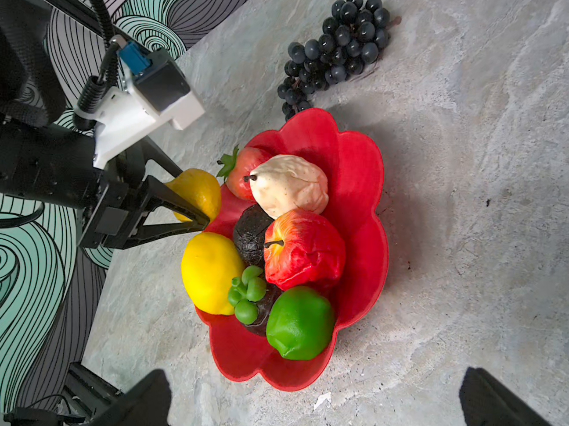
1. How far is it from the fingertips to the red fruit seen at (x=239, y=162)? No need to be exact.
266 mm.
2. How far to the left or right of where the gripper is pointing is the lemon seen at (x=213, y=263)? No need to be exact.
Left 101 mm.
3. is the gripper right of the avocado seen at (x=254, y=223)
Write 1 for yes and 0 for no.
1
4. how much further forward from fingertips to the lemon seen at (x=213, y=263)
No need to be exact.
187 mm.
